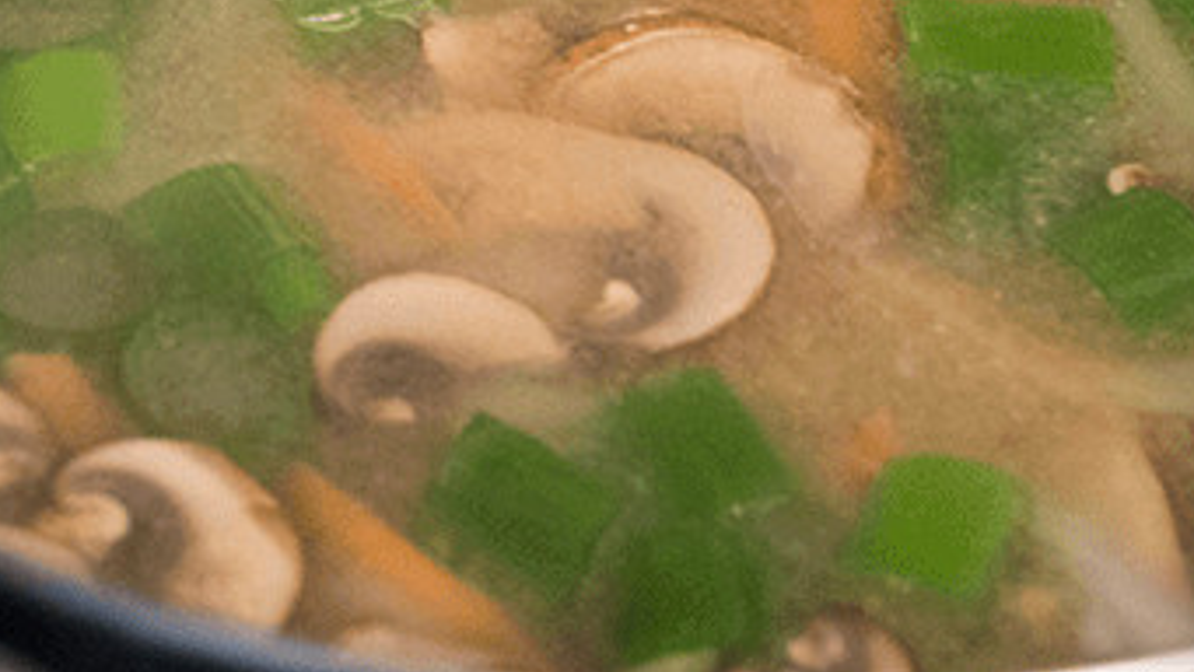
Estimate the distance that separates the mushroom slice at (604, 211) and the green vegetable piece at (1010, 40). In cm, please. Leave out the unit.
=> 4.9
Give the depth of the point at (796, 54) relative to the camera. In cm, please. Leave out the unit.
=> 41.3
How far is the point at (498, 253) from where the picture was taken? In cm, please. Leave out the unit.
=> 39.2
